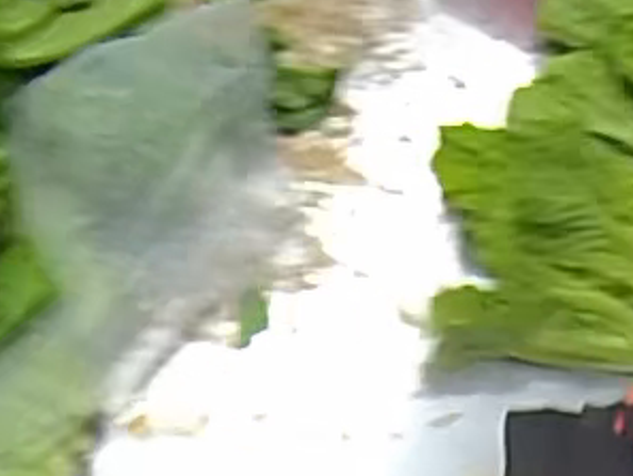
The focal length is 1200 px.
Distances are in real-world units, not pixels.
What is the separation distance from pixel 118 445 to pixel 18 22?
20.4cm

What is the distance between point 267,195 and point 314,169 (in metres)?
0.030

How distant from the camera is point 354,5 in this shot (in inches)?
27.26

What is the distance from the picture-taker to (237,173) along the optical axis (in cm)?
60.1

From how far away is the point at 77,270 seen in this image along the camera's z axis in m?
0.533

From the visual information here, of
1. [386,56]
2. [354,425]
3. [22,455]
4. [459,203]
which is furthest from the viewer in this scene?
[386,56]

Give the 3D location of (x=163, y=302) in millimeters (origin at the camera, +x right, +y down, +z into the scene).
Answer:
(-73, 31, 577)

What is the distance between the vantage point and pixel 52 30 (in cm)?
58.0

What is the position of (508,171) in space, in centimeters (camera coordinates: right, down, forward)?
(9.8, -3.4, 61.5)

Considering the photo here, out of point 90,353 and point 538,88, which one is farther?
point 538,88

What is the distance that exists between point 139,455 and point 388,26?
28.8 centimetres

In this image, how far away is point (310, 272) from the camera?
0.599 metres

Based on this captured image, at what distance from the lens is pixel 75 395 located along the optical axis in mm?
529

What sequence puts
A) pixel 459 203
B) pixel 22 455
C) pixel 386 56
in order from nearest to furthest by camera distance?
pixel 22 455, pixel 459 203, pixel 386 56

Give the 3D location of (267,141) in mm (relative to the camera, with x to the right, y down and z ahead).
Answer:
(-26, -51, 638)

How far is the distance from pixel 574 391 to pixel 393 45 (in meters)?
0.224

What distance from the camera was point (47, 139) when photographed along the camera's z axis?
541 millimetres

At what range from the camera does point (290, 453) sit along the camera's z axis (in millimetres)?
545

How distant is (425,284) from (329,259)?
5.0 centimetres

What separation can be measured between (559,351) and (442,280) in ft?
0.238

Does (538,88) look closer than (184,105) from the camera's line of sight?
No

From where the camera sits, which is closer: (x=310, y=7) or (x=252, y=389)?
(x=252, y=389)

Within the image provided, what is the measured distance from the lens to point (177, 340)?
0.573 m
